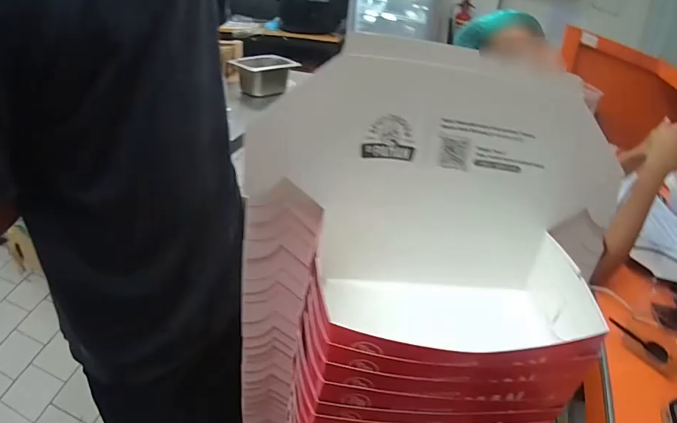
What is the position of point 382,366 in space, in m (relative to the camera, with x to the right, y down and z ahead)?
(0.024, 0.082, 0.232)

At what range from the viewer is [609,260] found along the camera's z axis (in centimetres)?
72.8

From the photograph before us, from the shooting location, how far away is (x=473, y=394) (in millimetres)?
249

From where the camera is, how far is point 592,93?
1.221 meters

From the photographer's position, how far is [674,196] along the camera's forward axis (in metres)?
1.091

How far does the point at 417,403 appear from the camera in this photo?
0.252 m

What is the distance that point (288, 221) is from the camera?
32.5cm

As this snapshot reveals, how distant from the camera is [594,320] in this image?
0.866 ft

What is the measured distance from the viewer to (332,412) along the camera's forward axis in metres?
0.258

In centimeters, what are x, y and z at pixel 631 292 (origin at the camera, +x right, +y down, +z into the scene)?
(55.9, 13.4, 72.3)

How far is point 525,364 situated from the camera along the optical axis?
0.235m
